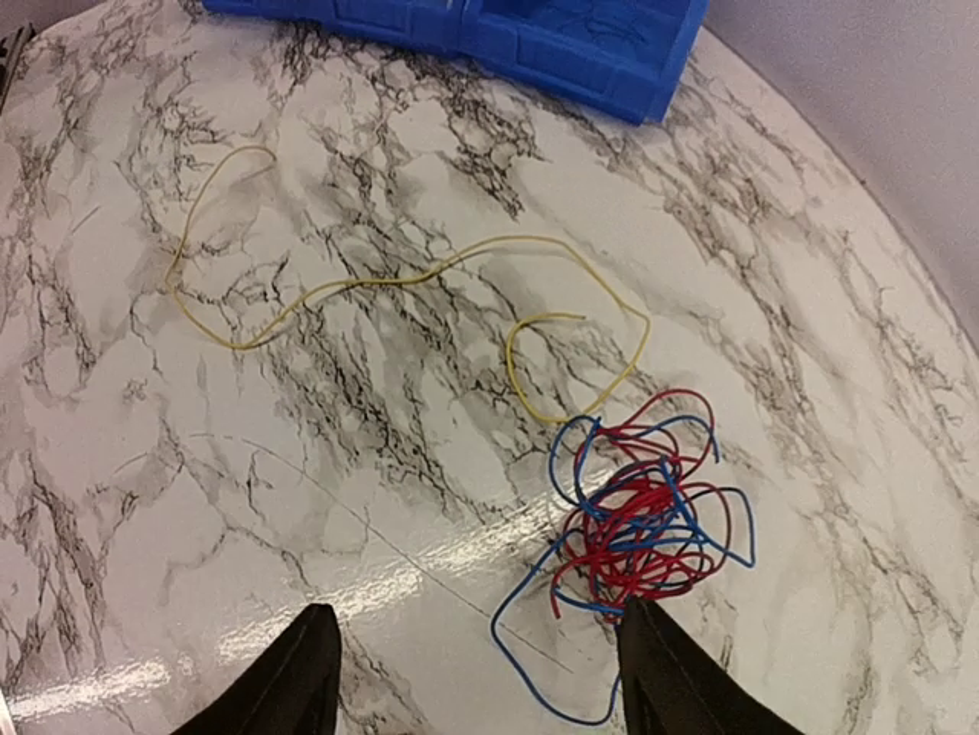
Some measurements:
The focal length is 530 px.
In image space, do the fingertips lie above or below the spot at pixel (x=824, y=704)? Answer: above
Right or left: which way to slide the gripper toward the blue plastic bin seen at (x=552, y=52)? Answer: right
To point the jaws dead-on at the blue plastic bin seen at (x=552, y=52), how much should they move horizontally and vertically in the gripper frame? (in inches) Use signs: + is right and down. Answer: 2.0, -5.5
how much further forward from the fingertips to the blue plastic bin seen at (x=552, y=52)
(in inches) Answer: 12.1
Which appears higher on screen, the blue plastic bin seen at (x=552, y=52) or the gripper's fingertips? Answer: the blue plastic bin seen at (x=552, y=52)
